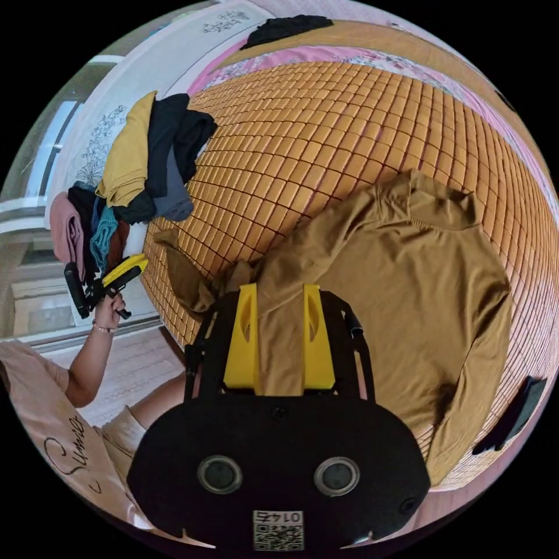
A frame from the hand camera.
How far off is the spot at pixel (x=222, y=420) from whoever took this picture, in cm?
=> Roughly 4.0 centimeters.
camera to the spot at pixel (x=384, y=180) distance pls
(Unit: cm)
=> Roughly 18.8 centimeters.
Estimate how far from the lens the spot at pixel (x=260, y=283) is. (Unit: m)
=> Roughly 0.253 meters.
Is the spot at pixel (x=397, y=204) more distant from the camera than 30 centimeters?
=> No.
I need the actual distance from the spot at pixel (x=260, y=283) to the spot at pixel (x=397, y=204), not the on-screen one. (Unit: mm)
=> Roughly 230 millimeters.
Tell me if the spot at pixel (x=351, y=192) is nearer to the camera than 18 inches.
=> Yes.
